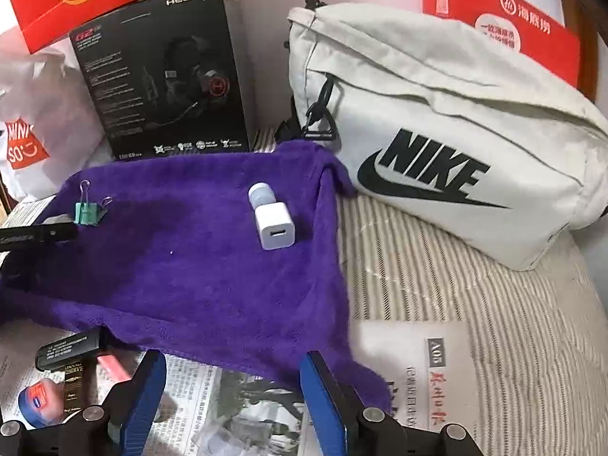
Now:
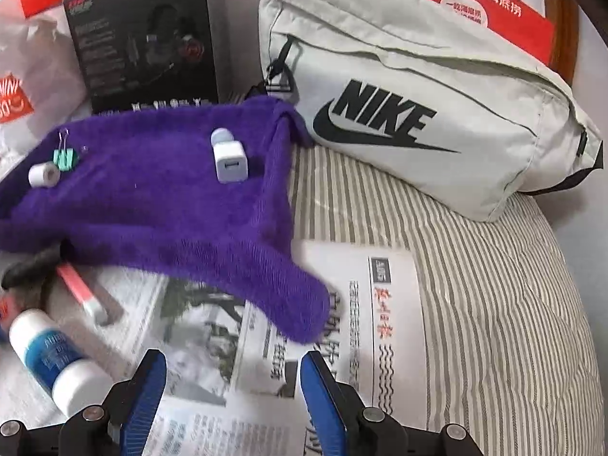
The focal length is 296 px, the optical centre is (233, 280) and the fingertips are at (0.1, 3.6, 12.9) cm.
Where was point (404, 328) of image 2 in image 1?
[457, 411]
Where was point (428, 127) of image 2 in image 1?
[480, 182]
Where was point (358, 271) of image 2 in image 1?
[415, 355]
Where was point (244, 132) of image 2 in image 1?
[283, 184]
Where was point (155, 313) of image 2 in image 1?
[211, 410]
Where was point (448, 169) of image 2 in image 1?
[498, 225]
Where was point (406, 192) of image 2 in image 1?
[453, 247]
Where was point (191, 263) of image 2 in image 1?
[244, 357]
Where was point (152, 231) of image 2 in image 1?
[198, 324]
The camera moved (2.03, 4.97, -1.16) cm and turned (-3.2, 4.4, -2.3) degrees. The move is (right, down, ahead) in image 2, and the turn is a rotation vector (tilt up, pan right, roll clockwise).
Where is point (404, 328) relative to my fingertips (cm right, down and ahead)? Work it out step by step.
In image 1: (457, 411)
Lens distortion: too large to triangulate
Depth: about 15.7 cm
Right of the camera: about 10.4 cm
Down from the camera: about 2.9 cm
Offset = (right, down, depth) - fingertips = (10.4, 2.9, 15.7) - (0.1, 3.6, 12.9) = (10.3, -0.7, 2.8) cm
Between the fingers? no
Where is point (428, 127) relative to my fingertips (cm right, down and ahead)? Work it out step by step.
In image 1: (480, 182)
Lens distortion: too large to triangulate
Depth: about 18.3 cm
Right of the camera: about 16.3 cm
Down from the camera: about -12.8 cm
Offset = (right, down, depth) - fingertips = (16.3, -12.8, 18.3) - (0.1, 3.6, 12.9) = (16.2, -16.4, 5.4) cm
Between the fingers? no
